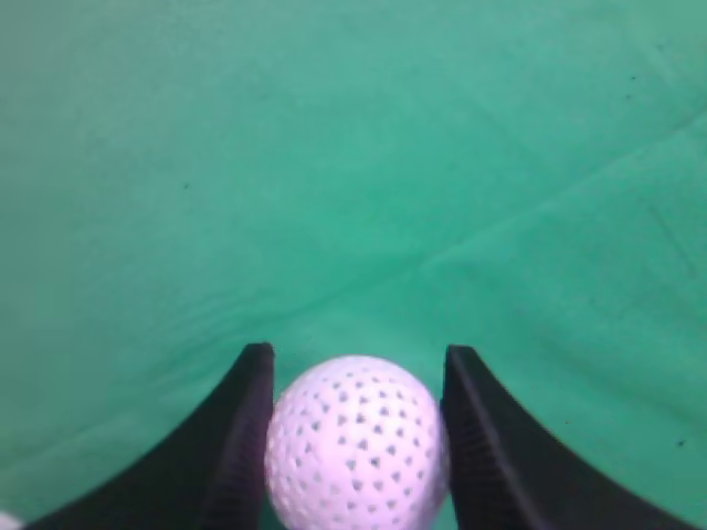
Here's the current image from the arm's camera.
- depth gap the spot at pixel column 578, row 84 vs the ball @ column 356, row 444: 80mm
- distance the spot at pixel column 673, row 122 to the ball @ column 356, row 444: 149mm
- the spot at pixel column 352, row 216 ↔ the spot at pixel column 578, row 84 distance: 86mm
- the spot at pixel column 18, row 232 camera depth: 210mm
- measured depth of the spot at pixel column 11, row 81: 201mm
- the spot at pixel column 352, row 216 camera depth: 194mm
- distance between the spot at pixel column 11, row 81 and the spot at pixel column 388, row 317: 163mm
- depth reading for the spot at pixel column 652, row 398: 191mm
